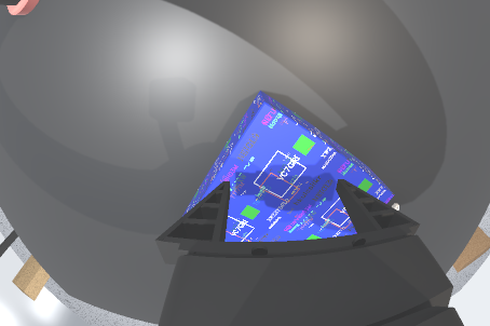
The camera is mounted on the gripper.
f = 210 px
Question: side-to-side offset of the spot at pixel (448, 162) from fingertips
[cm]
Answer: It's 23.5cm to the right.

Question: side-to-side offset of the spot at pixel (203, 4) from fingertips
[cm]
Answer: It's 5.5cm to the left.

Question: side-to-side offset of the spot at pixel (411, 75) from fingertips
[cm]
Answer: It's 13.1cm to the right.

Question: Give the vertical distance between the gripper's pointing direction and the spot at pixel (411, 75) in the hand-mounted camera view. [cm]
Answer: Shift 7.0cm up to line up.

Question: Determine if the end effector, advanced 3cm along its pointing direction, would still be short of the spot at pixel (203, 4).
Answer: yes

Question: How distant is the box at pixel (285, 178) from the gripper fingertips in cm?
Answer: 1.4cm away.

